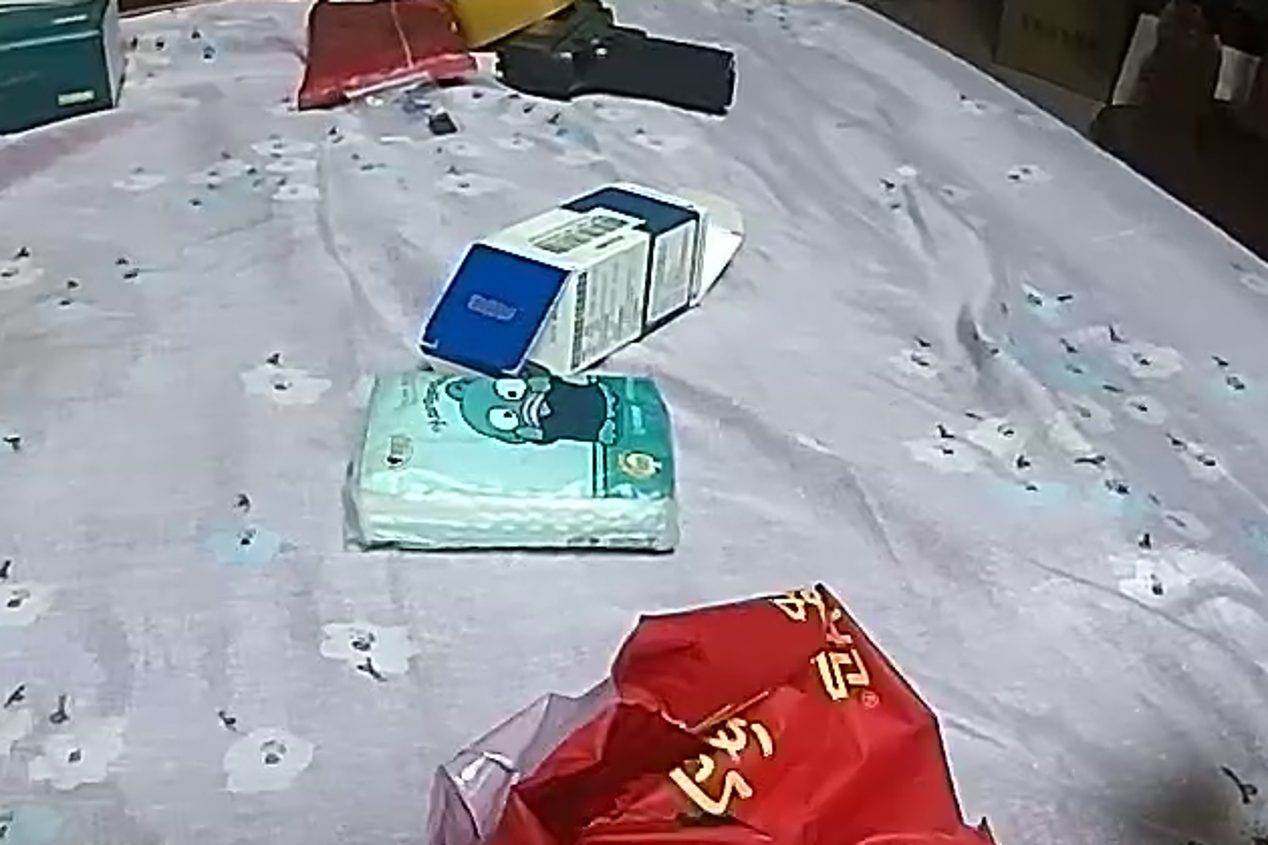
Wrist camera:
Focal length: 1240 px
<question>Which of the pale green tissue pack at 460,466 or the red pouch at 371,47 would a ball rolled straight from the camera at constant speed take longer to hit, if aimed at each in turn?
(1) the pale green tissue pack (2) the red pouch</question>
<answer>2</answer>
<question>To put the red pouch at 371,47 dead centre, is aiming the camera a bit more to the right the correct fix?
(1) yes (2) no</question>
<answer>2</answer>
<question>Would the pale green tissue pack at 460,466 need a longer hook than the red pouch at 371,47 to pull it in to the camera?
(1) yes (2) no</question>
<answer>2</answer>
